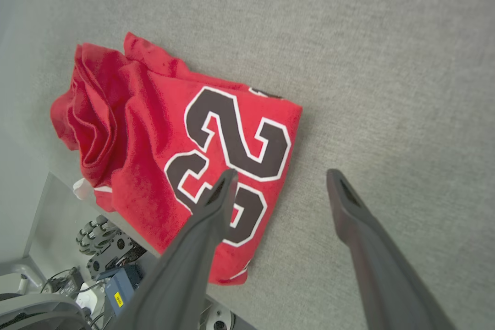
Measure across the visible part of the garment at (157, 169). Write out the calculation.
Physical size ≈ 13.5 cm
Edges: (133, 227), (199, 74)
Size in pixels = √((199 - 133)² + (227 - 74)²) = 167 px
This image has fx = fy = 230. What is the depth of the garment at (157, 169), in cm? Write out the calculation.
Distance = focal length · physical size / size in pixels = 230 · 13.5 / 167 = 18.6 cm
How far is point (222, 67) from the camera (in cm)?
19.6
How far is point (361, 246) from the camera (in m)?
0.072
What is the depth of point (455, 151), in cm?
13.9
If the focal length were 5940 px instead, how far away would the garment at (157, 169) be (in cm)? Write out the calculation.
Distance = focal length · physical size / size in pixels = 5940 · 13.5 / 167 = 480.2 cm
